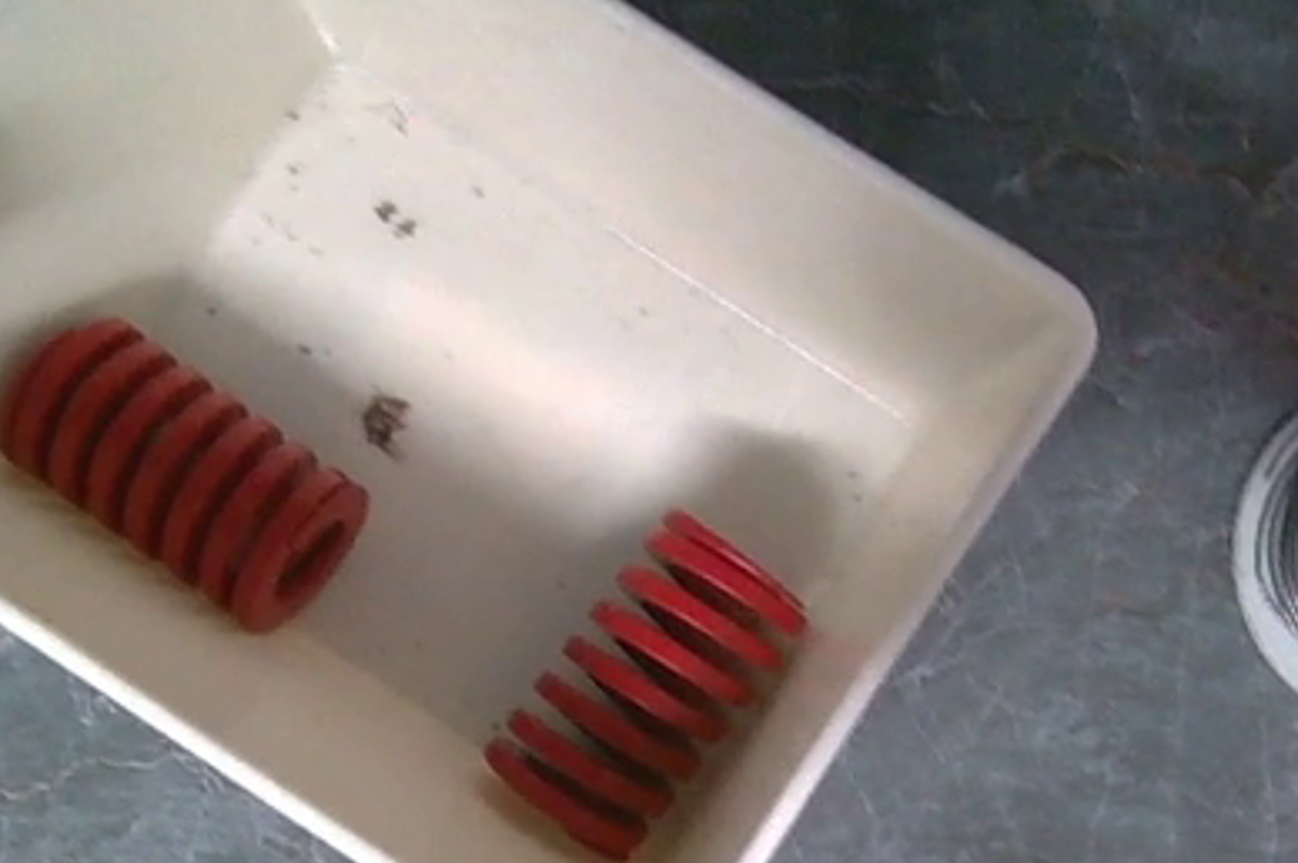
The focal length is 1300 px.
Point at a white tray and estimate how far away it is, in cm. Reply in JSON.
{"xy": [252, 51], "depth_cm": 21.3}
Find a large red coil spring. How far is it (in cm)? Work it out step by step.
Position in the image: (125, 429)
Opposite edges: (28, 362), (328, 574)
Size in pixels = √((328 - 28)² + (574 - 362)²) = 367 px
Physical size ≈ 5.7 cm
Depth = focal length · physical size / size in pixels = 1300 · 5.7 / 367 = 20.2 cm
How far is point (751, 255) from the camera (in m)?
0.21
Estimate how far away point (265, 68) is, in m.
0.22
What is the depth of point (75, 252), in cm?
20.6
